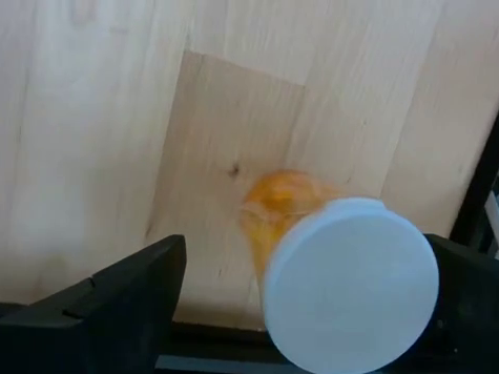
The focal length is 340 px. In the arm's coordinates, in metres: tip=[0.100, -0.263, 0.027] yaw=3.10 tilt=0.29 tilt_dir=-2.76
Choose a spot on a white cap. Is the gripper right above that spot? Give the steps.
White cap: pixel (350, 284)
Spot straight below the gripper: (299, 251)
Offset right in the picture ~ 0.004 m
Offset up in the picture ~ 0.002 m
Picture right, in the arm's axes = (cos(yaw), sin(yaw)) = (cos(3.10), sin(3.10)) = (-0.999, 0.042)
Picture up, in the arm's axes = (-sin(yaw), cos(yaw)) = (-0.042, -0.999)
Move = offset right * picture right + offset up * picture up = 0.004 * (-0.999, 0.042) + 0.002 * (-0.042, -0.999) = (-0.004, -0.002) m
Goal = tip + move = (0.100, -0.263) + (-0.004, -0.002) = (0.096, -0.265) m
Distance to move = sqrt((-0.004)**2 + (-0.002)**2) = 0.004 m
Lined up (within 0.02 m)? 0.004 < 0.02, so yes
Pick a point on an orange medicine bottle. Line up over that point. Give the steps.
Orange medicine bottle: pixel (281, 210)
Spot straight below the gripper: (299, 251)
Offset right in the picture ~ -0.001 m
Offset up in the picture ~ 0.009 m
Picture right, in the arm's axes = (cos(yaw), sin(yaw)) = (cos(3.10), sin(3.10)) = (-0.999, 0.042)
Picture up, in the arm's axes = (-sin(yaw), cos(yaw)) = (-0.042, -0.999)
Move = offset right * picture right + offset up * picture up = -0.001 * (-0.999, 0.042) + 0.009 * (-0.042, -0.999) = (0.001, -0.009) m
Goal = tip + move = (0.100, -0.263) + (0.001, -0.009) = (0.101, -0.272) m
Distance to move = sqrt(0.001**2 + (-0.009)**2) = 0.009 m
Lined up before the move (within 0.02 m)? 0.009 < 0.02, so yes
